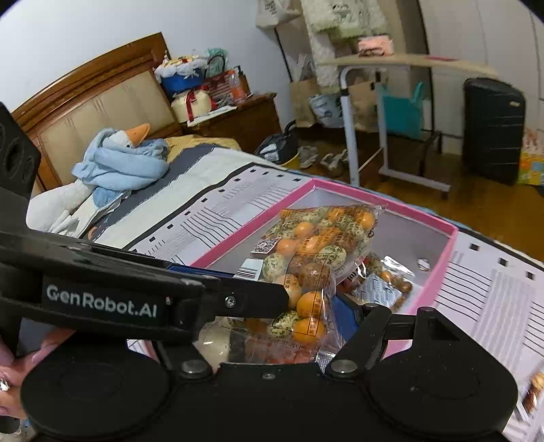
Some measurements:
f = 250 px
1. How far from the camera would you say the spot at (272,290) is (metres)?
The depth is 0.123 m.
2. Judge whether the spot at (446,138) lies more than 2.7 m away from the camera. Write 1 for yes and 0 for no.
0
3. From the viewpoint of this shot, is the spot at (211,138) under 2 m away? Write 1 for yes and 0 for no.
1
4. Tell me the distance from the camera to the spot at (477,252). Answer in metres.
That's 0.278 m.
